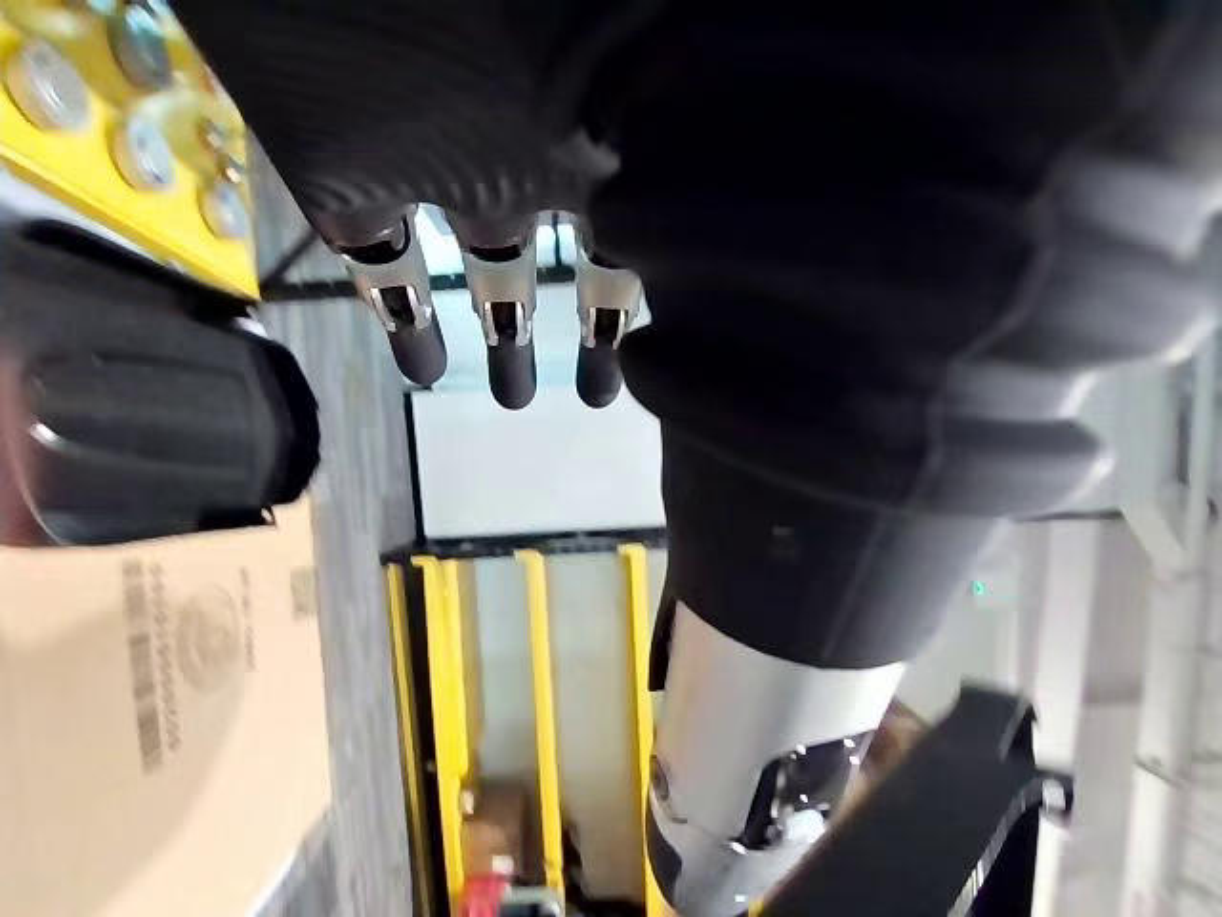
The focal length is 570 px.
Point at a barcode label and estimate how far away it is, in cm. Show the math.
Location: (134, 574)
Endpoints: (131, 562), (152, 769)
Size in pixels = sqrt((152 - 131)^2 + (769 - 562)^2) = 208 px
Actual size: about 12.0 cm
Depth = focal length * actual size / size in pixels = 570 * 12.0 / 208 = 32.9 cm
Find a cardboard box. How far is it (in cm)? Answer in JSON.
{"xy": [167, 774], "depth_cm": 33.8}
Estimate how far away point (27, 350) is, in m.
0.252
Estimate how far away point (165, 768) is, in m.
0.336
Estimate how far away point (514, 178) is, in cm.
7.7
